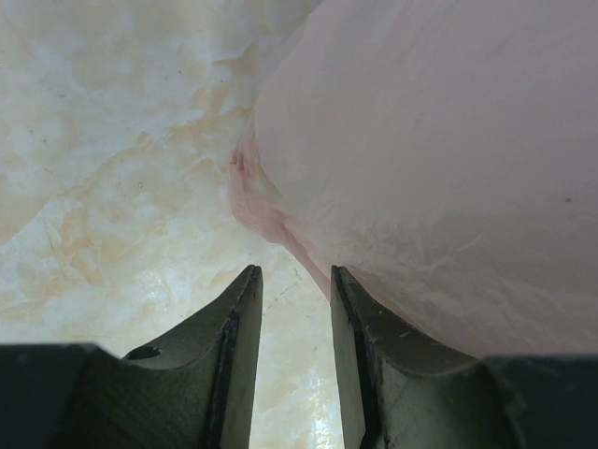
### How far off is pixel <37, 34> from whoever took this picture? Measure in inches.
Pixel <37, 34> lies at roughly 7.5 in from the camera.

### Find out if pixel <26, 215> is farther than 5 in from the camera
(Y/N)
Y.

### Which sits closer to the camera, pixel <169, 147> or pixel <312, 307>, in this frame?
The nearer to the camera, of pixel <169, 147> and pixel <312, 307>, is pixel <169, 147>.

